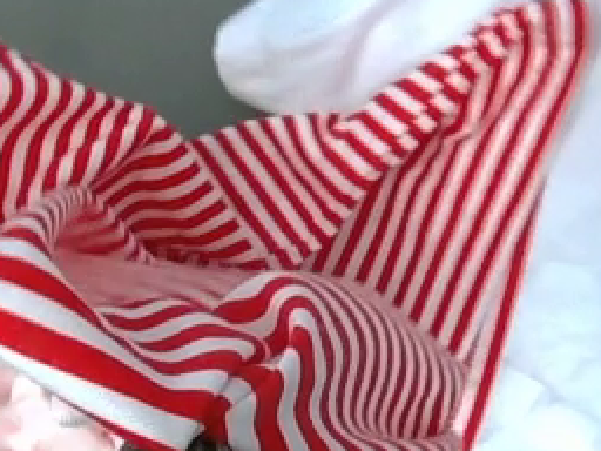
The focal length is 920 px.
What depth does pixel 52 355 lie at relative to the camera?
0.423 feet

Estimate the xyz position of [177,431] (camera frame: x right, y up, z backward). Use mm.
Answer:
(-17, -29, -127)

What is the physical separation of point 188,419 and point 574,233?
0.786 feet

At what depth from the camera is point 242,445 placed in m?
0.13

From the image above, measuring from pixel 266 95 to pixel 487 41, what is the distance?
0.10 metres

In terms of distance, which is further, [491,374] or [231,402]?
[491,374]

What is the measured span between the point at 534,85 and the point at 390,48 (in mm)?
62

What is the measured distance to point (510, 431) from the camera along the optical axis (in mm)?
365

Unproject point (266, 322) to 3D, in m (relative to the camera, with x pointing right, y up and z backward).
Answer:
(-0.006, -0.017, -0.160)

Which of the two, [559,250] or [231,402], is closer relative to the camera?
[231,402]

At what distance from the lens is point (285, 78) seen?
0.39m

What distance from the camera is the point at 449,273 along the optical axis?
35.2cm

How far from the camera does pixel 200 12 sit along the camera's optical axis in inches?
17.36

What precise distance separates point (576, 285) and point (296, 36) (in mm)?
147

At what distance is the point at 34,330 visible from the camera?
13.0cm

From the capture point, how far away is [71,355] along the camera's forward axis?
13.0 centimetres

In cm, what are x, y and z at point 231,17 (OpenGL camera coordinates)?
(-3.3, 9.6, -43.8)

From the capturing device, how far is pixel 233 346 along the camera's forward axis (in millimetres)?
148

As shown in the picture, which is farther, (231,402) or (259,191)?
(259,191)

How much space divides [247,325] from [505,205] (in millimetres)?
204

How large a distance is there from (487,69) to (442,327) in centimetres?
9.5
